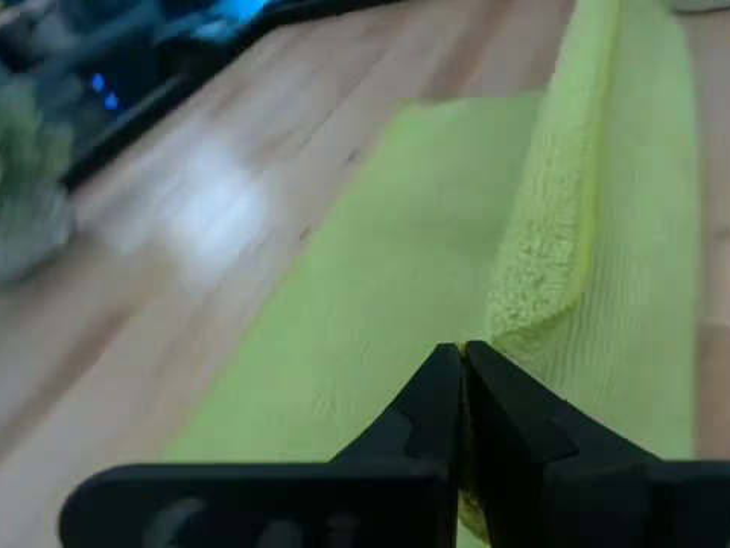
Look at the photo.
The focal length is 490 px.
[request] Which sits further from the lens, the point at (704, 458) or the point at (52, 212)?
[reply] the point at (52, 212)
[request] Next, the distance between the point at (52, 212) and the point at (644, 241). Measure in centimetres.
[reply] 39.6 cm
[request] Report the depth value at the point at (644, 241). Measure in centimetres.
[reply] 18.1 cm
